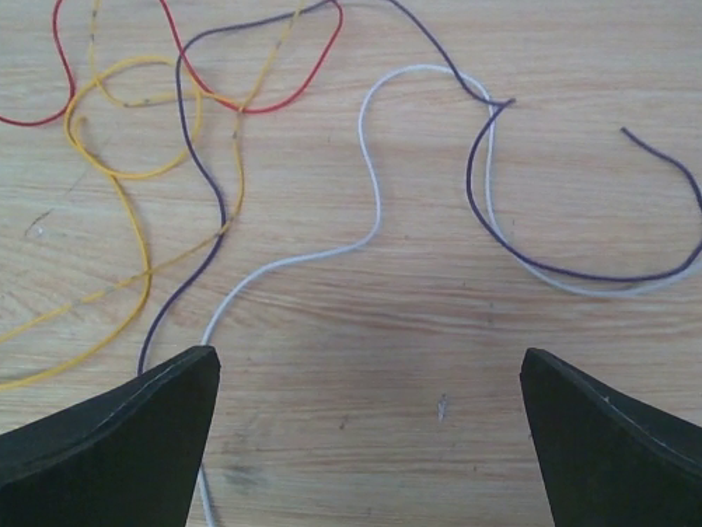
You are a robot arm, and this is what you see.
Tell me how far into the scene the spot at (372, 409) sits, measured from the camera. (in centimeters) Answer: It's roughly 19.9 cm from the lens.
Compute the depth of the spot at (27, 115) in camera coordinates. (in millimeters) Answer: It's 289 mm away.
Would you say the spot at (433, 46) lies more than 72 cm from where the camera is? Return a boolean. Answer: False
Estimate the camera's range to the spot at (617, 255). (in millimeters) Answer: That's 224 mm.
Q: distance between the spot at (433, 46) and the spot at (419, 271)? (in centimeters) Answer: Around 13.9 cm, point to point.
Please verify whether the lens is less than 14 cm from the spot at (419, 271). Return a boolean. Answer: False
